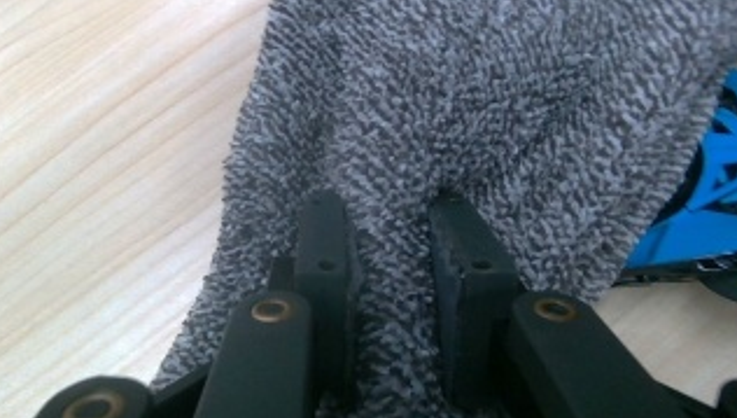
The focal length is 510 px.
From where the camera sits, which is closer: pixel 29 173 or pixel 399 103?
pixel 399 103

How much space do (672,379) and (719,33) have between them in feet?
0.31

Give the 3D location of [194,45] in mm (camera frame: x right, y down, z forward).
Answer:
(-65, -61, 183)

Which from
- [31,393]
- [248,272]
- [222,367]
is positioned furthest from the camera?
[31,393]

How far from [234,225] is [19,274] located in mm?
112

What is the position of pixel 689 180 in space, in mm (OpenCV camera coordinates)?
(83, -7, 137)

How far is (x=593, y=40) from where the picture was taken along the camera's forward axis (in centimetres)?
10.1

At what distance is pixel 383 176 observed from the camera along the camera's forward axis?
10.0 centimetres

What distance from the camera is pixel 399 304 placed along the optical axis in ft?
0.30

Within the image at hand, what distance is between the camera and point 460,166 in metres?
0.10

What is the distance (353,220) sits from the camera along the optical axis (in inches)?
3.86

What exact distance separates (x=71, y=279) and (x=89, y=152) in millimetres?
45

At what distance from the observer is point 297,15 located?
115mm

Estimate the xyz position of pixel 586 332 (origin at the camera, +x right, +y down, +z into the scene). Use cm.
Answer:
(2.8, 1.6, 6.8)

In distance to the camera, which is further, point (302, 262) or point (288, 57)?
point (288, 57)

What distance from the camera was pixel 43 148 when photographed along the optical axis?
0.574 ft

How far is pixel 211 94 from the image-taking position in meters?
0.18

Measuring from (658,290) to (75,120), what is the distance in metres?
0.20

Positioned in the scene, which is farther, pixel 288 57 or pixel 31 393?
pixel 31 393

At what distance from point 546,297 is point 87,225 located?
0.502 ft

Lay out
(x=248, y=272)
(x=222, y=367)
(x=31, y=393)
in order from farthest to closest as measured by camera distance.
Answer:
(x=31, y=393), (x=248, y=272), (x=222, y=367)

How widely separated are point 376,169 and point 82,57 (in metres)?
0.15

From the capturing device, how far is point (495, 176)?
0.11m
